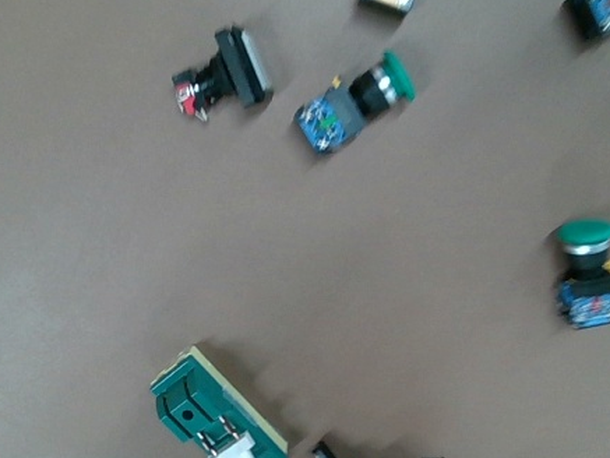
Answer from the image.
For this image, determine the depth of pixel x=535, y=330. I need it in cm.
approx. 42.8 cm
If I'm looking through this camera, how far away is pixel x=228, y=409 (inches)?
approx. 15.9 in
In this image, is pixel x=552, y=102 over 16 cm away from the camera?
yes
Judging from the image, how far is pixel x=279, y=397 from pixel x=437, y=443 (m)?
approx. 0.141 m
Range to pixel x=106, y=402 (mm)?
approx. 438 mm
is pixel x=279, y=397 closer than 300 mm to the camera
no
